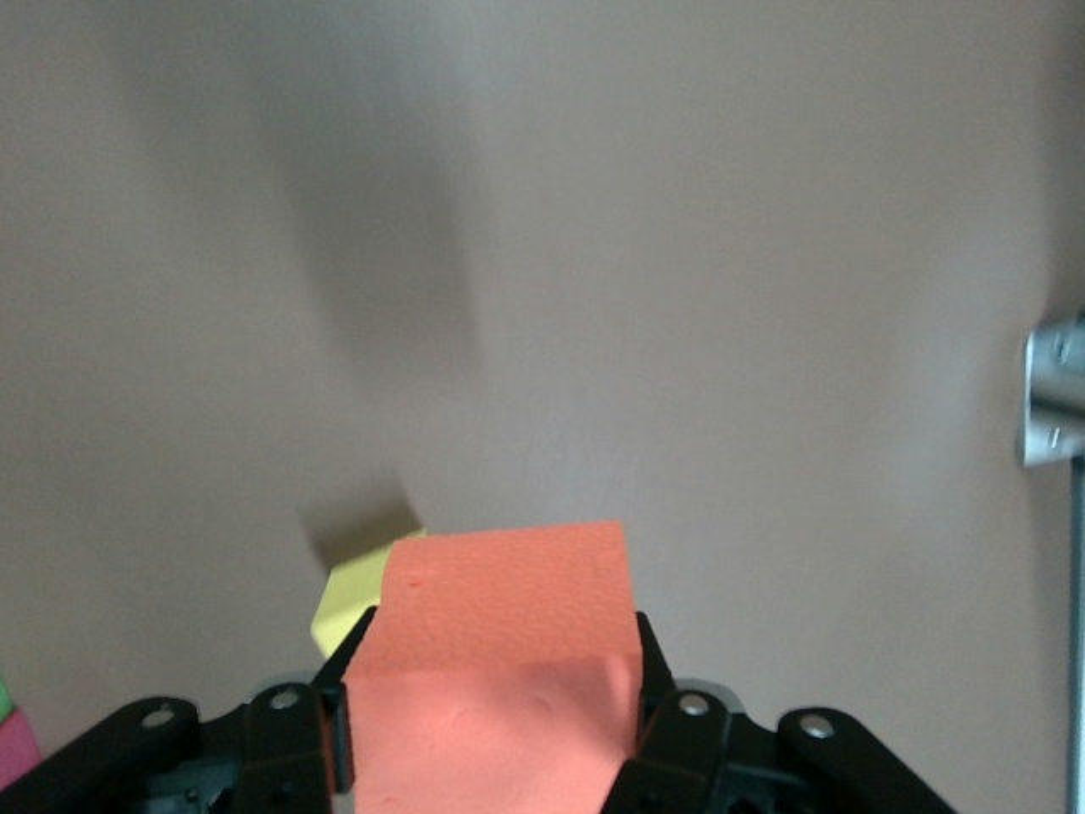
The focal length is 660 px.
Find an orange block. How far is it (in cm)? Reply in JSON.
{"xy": [492, 679], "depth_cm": 12.1}
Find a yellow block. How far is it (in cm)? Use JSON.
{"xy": [351, 589], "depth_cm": 34.1}
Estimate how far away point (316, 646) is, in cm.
38.4
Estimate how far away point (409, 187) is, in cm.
33.0
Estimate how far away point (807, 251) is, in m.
0.365
